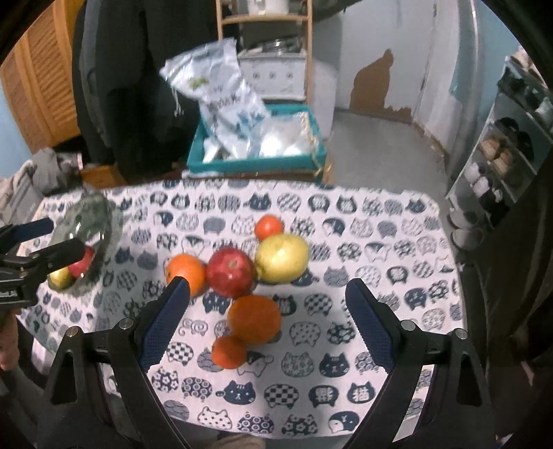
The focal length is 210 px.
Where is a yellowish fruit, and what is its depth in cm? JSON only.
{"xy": [281, 256], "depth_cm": 27.0}
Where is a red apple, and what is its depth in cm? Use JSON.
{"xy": [229, 271], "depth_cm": 25.9}
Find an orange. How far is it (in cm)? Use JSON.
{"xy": [254, 318], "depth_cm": 22.8}
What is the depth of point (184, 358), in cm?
23.2
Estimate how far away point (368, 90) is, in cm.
121.7
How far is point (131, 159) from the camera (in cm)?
56.7
